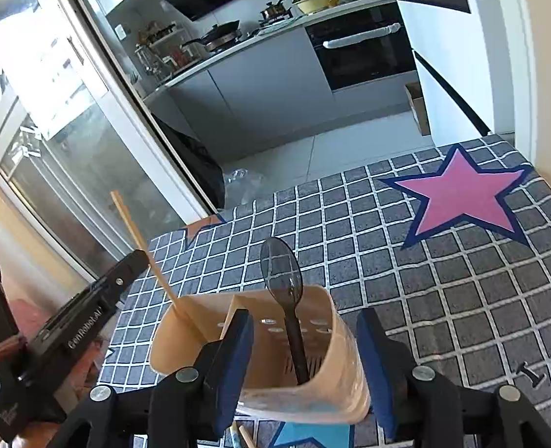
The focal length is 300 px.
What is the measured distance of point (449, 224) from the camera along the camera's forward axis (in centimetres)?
33.5

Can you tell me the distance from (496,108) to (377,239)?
0.353 meters

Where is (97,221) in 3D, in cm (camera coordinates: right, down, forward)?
(-49.1, -1.5, 72.4)

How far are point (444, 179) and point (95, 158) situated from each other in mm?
760

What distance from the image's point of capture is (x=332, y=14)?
1.403 meters

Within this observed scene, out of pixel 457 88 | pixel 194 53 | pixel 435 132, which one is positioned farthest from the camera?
pixel 194 53

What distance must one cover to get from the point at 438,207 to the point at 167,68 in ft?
7.807

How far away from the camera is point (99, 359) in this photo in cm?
114.5

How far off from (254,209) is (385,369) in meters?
0.493

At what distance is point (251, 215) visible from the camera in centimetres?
54.9

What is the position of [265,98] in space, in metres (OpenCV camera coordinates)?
(-0.077, -0.819, 1.846)

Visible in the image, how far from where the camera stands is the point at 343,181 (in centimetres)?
49.9

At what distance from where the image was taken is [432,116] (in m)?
1.110

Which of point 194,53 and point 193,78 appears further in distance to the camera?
point 194,53

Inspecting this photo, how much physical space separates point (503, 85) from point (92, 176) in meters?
0.927

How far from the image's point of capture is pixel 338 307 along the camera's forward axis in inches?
13.02

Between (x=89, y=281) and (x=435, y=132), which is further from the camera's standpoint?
(x=435, y=132)

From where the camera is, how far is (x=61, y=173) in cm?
62.2

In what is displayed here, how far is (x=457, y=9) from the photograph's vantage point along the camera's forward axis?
385 millimetres

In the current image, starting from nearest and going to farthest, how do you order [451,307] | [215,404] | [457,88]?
[215,404]
[451,307]
[457,88]

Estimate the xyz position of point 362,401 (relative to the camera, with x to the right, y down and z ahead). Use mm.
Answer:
(74, 155, 222)

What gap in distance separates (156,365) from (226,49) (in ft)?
6.323

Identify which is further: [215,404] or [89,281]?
[89,281]
